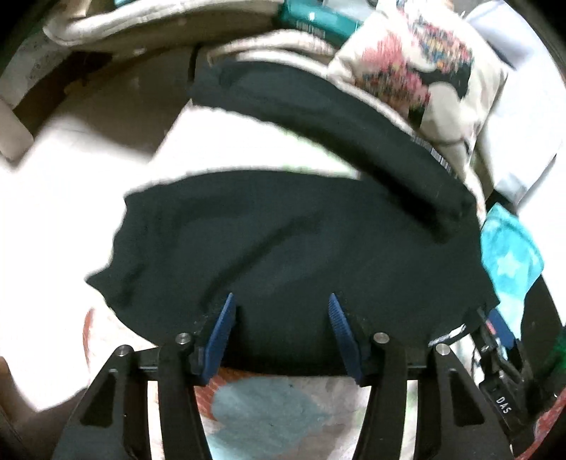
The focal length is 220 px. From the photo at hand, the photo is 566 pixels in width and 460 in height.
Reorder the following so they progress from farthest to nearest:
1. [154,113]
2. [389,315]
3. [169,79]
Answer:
[169,79] → [154,113] → [389,315]

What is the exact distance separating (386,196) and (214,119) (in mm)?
209

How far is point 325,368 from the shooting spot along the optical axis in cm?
14.8

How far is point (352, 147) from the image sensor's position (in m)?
0.211

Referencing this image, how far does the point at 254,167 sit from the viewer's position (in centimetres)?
17.9

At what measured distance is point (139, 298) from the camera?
129 millimetres

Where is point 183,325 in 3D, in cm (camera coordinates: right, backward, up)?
(-6.7, -12.9, -5.9)

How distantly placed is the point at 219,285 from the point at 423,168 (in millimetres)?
305

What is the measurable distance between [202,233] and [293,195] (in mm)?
79

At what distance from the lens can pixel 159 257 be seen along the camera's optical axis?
0.139 metres

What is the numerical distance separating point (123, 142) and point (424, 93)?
76.6 cm

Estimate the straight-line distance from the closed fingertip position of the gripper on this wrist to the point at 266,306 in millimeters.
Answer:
24

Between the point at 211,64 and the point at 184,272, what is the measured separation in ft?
1.360

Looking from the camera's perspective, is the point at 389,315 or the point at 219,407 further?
the point at 389,315

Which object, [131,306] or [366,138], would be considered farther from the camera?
[366,138]

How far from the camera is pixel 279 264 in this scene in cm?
15.9

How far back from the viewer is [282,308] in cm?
15.1

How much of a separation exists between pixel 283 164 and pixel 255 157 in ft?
0.089

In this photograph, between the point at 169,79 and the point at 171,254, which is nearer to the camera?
the point at 171,254

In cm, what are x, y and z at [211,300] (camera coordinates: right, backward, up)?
(-4.8, -13.8, -4.2)

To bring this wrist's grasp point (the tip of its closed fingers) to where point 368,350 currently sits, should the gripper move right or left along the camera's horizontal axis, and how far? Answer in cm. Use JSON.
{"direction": "right", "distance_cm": 3.2}

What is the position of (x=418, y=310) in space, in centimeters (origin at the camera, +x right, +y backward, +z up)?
(15.1, -19.9, -8.0)

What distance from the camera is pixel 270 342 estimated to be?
0.466 ft

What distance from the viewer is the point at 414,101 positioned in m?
0.278

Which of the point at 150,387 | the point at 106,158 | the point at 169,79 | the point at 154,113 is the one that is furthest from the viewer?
the point at 169,79

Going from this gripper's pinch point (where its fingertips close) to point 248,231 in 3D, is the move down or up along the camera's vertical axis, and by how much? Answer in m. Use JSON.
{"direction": "up", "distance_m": 0.039}

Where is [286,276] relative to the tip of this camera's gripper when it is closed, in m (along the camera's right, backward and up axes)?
(0.003, -0.027, 0.007)
